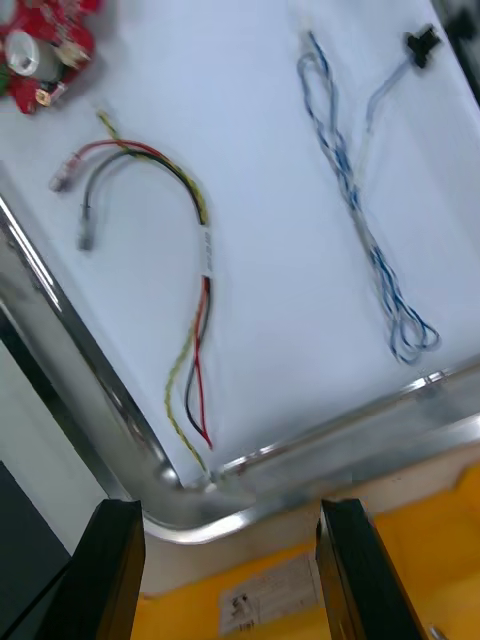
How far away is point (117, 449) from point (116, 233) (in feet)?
0.37

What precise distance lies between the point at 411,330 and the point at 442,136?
8.6 cm

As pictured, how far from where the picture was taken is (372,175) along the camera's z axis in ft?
0.57

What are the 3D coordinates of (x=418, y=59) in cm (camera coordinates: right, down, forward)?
(7.6, -10.6, 15.9)

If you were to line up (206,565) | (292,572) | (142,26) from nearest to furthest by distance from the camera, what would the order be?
(142,26), (292,572), (206,565)

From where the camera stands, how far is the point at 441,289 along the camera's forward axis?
18.2cm

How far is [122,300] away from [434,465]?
18.6 centimetres

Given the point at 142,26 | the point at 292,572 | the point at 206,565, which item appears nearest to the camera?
the point at 142,26

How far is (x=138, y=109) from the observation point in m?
0.18

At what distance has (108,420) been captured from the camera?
21.0cm

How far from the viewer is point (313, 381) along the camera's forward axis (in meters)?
0.20

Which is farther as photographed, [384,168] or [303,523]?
[303,523]

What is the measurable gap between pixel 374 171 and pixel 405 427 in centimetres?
11.6

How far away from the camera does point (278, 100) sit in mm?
172

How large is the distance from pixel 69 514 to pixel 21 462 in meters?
0.05

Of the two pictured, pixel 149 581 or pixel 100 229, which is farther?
pixel 149 581

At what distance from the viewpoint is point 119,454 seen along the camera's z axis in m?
0.21

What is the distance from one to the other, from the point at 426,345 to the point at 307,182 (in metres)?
0.10

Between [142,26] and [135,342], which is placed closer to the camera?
[142,26]

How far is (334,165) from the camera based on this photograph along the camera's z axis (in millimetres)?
175

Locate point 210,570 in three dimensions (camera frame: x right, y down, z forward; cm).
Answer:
(-1.3, 15.7, 24.5)

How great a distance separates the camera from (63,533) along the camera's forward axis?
10.23 inches

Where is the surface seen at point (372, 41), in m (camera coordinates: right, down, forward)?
(0.058, -0.115, 0.162)
